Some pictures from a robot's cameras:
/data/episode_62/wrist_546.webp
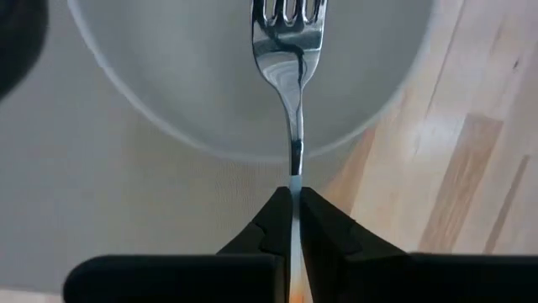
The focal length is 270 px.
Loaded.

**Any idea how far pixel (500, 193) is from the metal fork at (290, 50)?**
~0.308 metres

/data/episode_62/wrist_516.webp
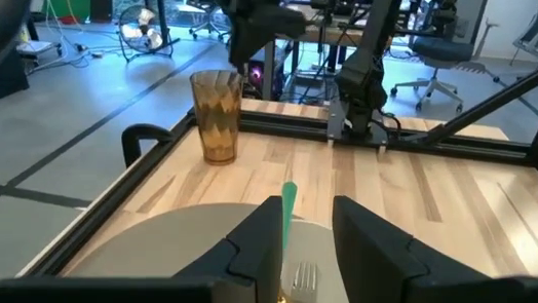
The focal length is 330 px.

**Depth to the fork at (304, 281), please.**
~0.391 metres

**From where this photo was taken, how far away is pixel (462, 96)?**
~3.160 metres

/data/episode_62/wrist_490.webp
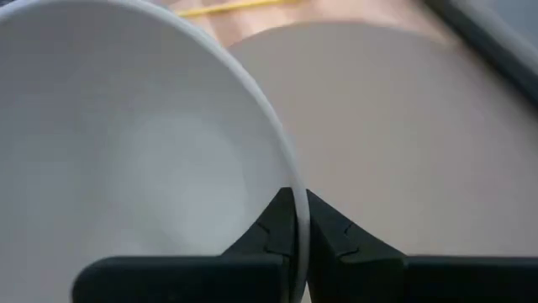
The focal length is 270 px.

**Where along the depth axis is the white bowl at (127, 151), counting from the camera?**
~0.131 metres

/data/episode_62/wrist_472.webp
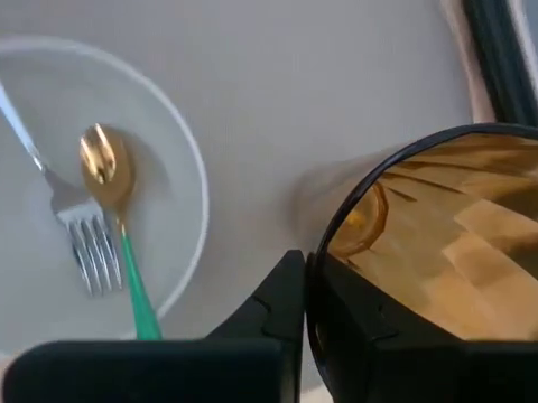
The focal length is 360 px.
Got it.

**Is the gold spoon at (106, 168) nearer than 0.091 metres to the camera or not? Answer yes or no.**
no

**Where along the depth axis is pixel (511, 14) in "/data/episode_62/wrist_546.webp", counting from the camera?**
~0.223 metres

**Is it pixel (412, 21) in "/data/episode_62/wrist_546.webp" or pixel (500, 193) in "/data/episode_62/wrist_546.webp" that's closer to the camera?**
pixel (412, 21) in "/data/episode_62/wrist_546.webp"

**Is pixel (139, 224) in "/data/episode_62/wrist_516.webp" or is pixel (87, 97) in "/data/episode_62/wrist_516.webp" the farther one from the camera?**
pixel (87, 97) in "/data/episode_62/wrist_516.webp"

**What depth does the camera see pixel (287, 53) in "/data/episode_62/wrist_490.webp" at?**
~0.301 metres

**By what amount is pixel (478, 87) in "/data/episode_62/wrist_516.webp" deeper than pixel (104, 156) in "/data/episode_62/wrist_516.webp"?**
~1.204 metres

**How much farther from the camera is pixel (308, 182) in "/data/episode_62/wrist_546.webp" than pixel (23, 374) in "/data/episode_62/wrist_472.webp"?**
0.181 metres

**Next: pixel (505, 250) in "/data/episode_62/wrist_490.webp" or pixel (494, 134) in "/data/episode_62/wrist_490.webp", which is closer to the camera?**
pixel (505, 250) in "/data/episode_62/wrist_490.webp"

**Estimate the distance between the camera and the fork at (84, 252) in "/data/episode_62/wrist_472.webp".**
~0.225 metres

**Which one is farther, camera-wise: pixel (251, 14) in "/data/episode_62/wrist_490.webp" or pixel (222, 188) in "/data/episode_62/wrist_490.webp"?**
pixel (251, 14) in "/data/episode_62/wrist_490.webp"

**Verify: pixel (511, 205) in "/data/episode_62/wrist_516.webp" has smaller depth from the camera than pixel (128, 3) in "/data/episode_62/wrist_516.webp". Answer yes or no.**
yes

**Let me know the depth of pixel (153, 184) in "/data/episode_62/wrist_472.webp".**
~0.235 metres

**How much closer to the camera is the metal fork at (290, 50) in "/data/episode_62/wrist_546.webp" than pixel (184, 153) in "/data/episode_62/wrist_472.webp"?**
0.143 metres

